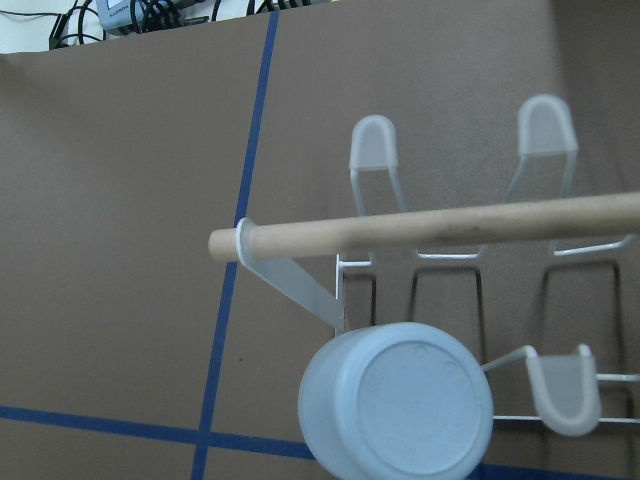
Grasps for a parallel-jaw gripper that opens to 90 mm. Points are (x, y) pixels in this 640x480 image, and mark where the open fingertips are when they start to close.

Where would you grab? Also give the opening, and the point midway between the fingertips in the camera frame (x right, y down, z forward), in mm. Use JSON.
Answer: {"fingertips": [[340, 183], [428, 174]], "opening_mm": 43, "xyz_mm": [30, -29, 224]}

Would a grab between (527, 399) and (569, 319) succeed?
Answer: No

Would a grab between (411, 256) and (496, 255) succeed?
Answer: No

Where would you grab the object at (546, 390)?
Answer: [[491, 392], [613, 393]]

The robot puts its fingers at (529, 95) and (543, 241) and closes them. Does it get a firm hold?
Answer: No

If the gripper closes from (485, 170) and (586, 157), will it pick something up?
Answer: Yes

